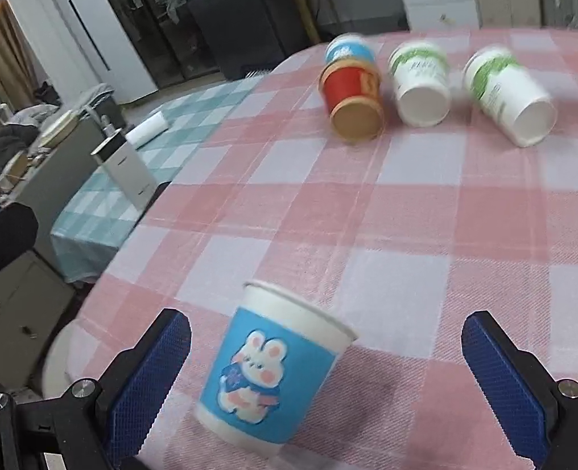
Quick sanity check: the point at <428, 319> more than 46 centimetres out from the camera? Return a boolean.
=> False
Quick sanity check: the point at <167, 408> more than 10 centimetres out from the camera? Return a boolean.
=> True
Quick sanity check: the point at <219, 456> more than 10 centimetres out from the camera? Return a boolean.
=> True
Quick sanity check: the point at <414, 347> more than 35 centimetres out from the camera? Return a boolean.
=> False
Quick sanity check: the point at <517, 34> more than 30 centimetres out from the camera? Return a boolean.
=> True
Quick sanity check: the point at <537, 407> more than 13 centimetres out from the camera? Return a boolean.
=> False
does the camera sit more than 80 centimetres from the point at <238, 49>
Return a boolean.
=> True
